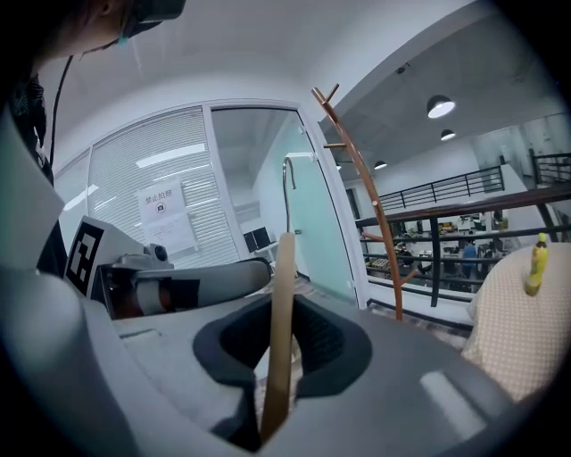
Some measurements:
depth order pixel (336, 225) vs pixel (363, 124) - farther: Pixel (363, 124).
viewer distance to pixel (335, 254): 1.49 meters.
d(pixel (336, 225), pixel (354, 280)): 0.64 meters.
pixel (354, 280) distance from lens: 1.32 meters.
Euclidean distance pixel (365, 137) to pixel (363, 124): 0.96 meters.
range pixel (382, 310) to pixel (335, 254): 0.87 meters.
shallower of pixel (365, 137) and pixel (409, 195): Pixel (365, 137).
